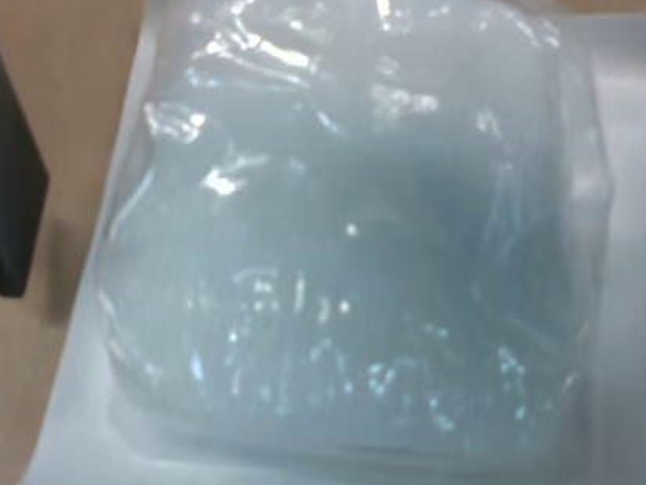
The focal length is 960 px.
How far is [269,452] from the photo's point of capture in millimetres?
104

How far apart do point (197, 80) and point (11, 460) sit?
50mm

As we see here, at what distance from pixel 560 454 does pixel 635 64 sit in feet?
0.18

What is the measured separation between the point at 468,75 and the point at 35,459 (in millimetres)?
66

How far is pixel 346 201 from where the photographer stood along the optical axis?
0.325 ft

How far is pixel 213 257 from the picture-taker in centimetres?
9.9

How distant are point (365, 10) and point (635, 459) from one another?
61 millimetres

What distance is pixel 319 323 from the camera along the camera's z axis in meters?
0.10

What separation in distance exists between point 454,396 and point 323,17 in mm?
43

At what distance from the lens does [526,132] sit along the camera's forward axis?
0.10 m

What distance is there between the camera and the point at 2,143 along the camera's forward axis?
10.8cm

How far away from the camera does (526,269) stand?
0.327 feet

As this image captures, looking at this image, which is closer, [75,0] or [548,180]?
[548,180]

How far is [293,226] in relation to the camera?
9.9 centimetres

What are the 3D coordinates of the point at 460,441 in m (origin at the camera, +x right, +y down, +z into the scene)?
(0.014, 0.020, 0.098)

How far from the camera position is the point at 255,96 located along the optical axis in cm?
10.2

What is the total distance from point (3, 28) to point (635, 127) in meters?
0.09

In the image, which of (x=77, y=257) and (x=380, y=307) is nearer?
(x=380, y=307)

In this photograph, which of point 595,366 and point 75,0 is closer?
point 595,366

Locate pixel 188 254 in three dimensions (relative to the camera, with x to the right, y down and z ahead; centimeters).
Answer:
(-1.4, 0.1, 9.9)

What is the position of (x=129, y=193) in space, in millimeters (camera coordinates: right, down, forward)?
(-21, -5, 103)
